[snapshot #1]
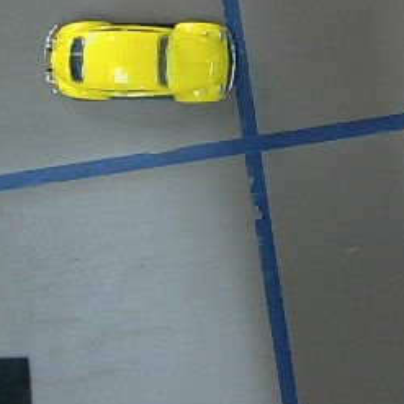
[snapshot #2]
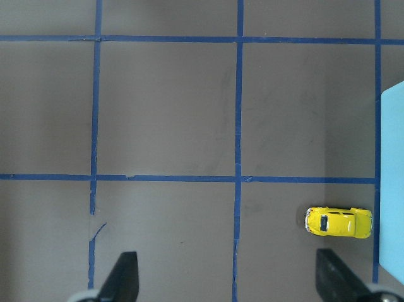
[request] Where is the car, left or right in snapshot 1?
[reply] left
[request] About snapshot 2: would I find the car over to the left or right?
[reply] right
